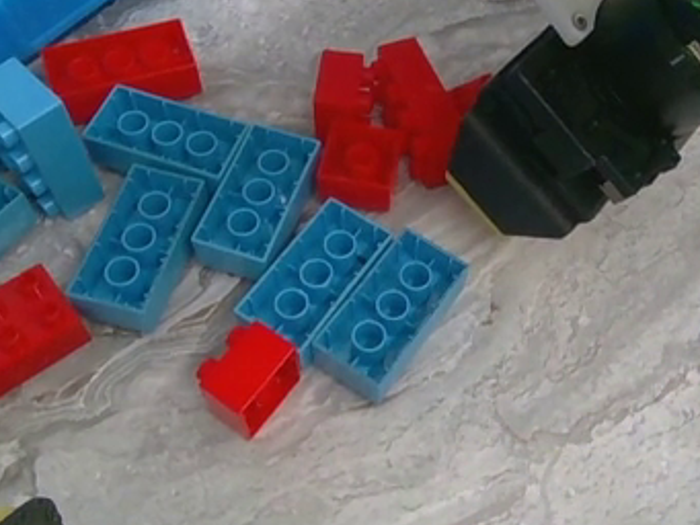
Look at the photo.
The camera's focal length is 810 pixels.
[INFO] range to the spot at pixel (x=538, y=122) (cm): 27.1
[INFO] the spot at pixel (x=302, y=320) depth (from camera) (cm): 31.3
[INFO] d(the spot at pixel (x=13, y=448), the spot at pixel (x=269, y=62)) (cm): 21.0
